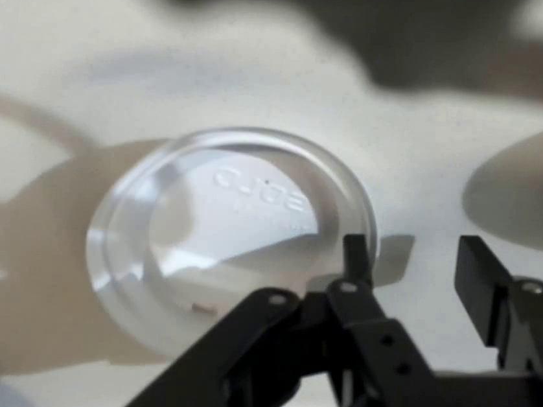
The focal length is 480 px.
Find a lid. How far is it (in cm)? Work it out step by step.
Position in the image: (225, 218)
Edges: (94, 288), (342, 165)
Span in the image = √((342 - 94)² + (288 - 165)²) = 277 px
True span ≈ 11.0 cm
Distance = focal length · true span / span in the image = 480 · 11.0 / 277 = 19.1 cm
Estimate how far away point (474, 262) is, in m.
0.152
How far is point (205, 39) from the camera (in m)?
0.150
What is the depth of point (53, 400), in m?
0.220
